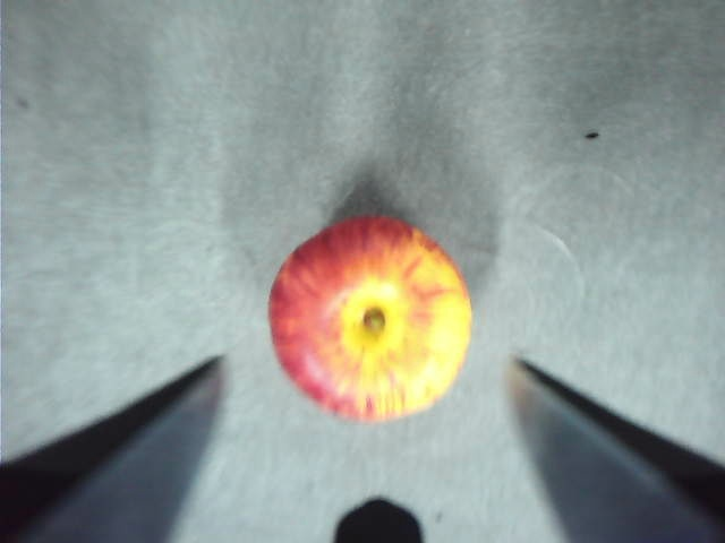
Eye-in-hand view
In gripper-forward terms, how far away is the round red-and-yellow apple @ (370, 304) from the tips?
approximately 4.2 cm
